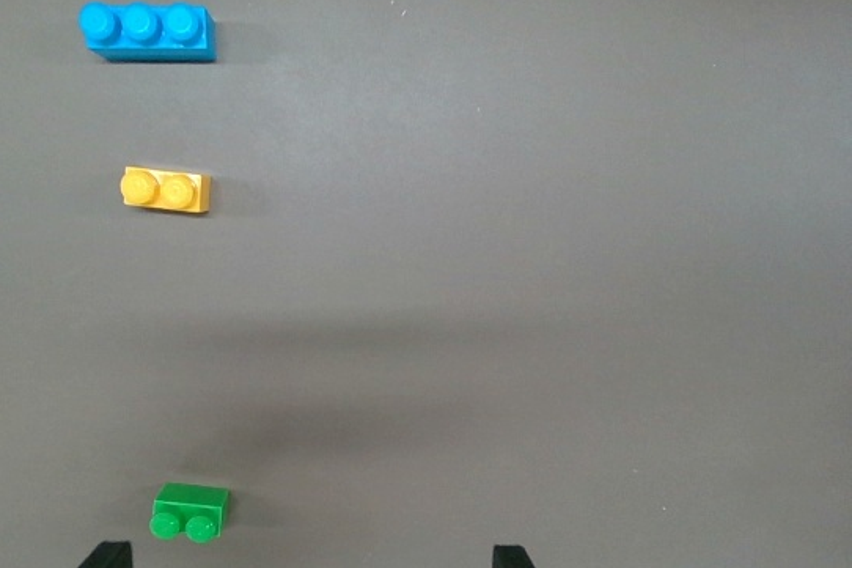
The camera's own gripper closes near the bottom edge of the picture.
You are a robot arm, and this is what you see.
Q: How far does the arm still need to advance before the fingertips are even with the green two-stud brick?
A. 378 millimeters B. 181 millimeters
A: A. 378 millimeters
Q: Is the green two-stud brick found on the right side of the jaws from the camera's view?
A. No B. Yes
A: A. No
